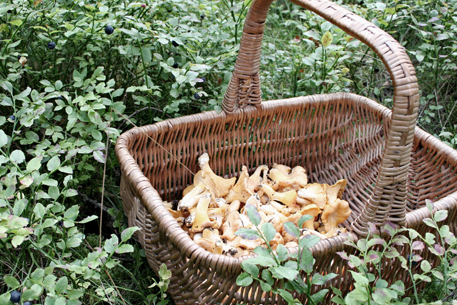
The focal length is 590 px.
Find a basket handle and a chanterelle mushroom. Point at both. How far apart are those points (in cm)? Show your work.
Basket handle: at (391, 58), depth ≈ 56.2 cm
Chanterelle mushroom: at (212, 178), depth ≈ 77.2 cm
Offset across the image ≈ 20.9 cm
Depth offset = 77.2 − 56.2 = 21.0 cm
Distance = √(offset across the image² + depth offset²) = √(20.9² + 21.0²) = 29.6 cm
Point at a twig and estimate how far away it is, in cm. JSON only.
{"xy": [102, 188], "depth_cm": 68.2}
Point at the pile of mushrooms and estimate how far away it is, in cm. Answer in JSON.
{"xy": [270, 200], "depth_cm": 78.8}
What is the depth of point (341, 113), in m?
0.850
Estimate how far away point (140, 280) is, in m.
0.717
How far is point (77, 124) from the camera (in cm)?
70.8
